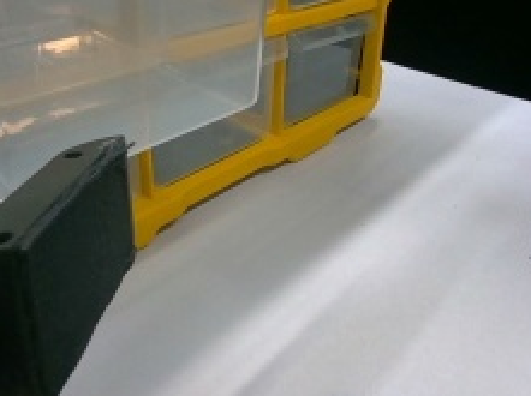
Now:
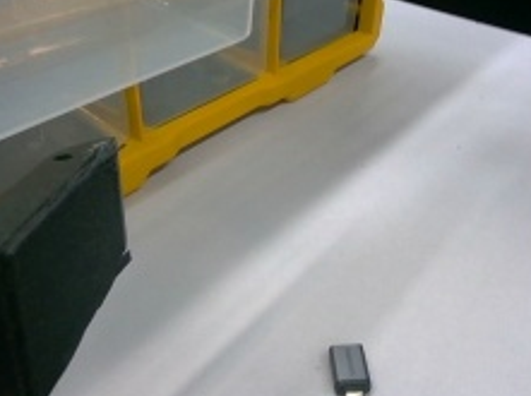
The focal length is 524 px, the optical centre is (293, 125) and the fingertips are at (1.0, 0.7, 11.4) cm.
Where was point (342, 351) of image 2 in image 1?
out of view
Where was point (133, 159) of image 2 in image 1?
[144, 216]
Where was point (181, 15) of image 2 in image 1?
[193, 82]
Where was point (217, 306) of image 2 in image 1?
[220, 360]
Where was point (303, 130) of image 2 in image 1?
[306, 189]
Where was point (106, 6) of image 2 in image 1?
[126, 73]
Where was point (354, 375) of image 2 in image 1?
out of view
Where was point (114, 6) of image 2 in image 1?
[132, 73]
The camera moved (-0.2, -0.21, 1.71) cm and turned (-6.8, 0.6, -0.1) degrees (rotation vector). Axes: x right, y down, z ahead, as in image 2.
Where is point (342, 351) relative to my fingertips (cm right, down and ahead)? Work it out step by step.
Match in image 1: out of view, so can't triangulate
Depth ≈ 21.5 cm
Right of the camera = (x − centre x) × depth ÷ focal length = (342 − 293) × 21.5 ÷ 524 = 2.0 cm
Down from the camera = (y − centre y) × depth ÷ focal length = (351 − 125) × 21.5 ÷ 524 = 9.3 cm
From the fingertips = (right, down, depth) − fingertips = (2.0, 9.3, 21.5) − (1.0, 0.7, 11.4) = (1.0, 8.6, 10.1) cm
Is that point where the fingertips would close? no
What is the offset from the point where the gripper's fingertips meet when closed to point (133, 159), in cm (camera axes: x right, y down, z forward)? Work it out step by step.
Match in image 1: (144, 216)
Lens distortion: small
With the camera's turn undone = (144, 216) rotated by (6.8, -0.6, 0.1) degrees = (140, 153)
Disparity in x = 140 − 133 = 7 px, too small to triangulate
Depth ≈ 29.2 cm
Right of the camera = (x − centre x) × depth ÷ focal length = (133 − 293) × 29.2 ÷ 524 = -8.9 cm
Down from the camera = (y − centre y) × depth ÷ focal length = (159 − 125) × 29.2 ÷ 524 = 1.9 cm
From the fingertips = (right, down, depth) − fingertips = (-8.9, 1.9, 29.2) − (1.0, 0.7, 11.4) = (-9.9, 1.2, 17.8) cm
Is that point where the fingertips would close? no
